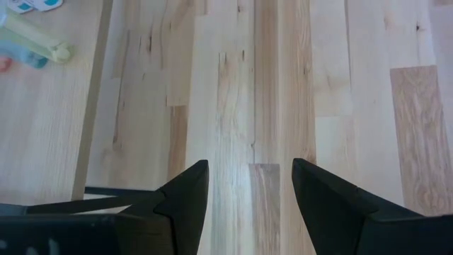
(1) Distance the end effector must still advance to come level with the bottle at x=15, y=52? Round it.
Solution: I'd say 12 cm.
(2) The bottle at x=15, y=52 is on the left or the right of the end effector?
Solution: Left, no doubt.
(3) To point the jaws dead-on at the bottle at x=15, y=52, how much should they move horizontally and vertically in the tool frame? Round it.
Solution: The gripper should go 20 cm left and 5 cm up.
